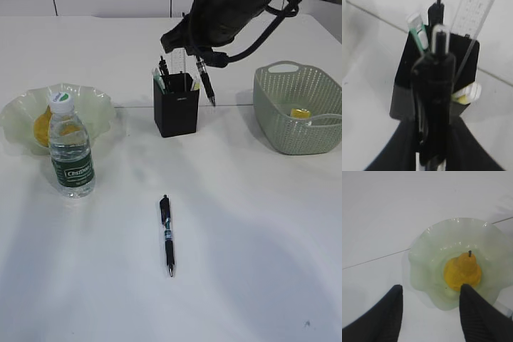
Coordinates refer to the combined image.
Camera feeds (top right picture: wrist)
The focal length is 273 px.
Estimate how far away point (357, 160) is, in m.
0.312
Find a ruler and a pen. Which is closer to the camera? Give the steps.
Ruler: at (471, 17), depth ≈ 27.0 cm
Pen: at (432, 105), depth ≈ 10.3 cm
Depths: 10.3 < 27.0
Answer: pen
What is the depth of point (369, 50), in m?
0.376
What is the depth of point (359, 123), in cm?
33.0
